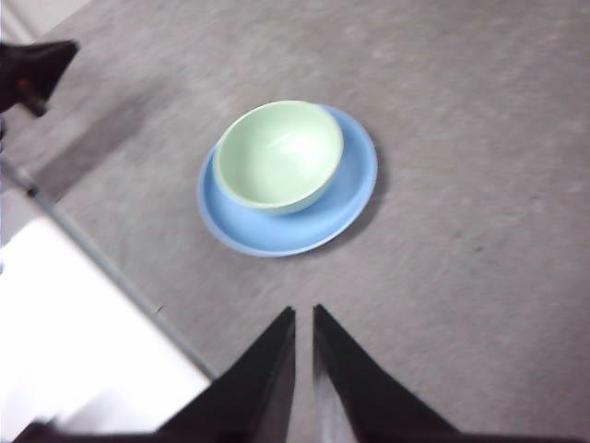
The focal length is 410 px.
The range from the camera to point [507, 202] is 17 inches.
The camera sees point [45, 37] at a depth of 28 inches.
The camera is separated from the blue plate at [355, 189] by 18 inches.
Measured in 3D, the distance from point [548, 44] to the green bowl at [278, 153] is 14 inches.
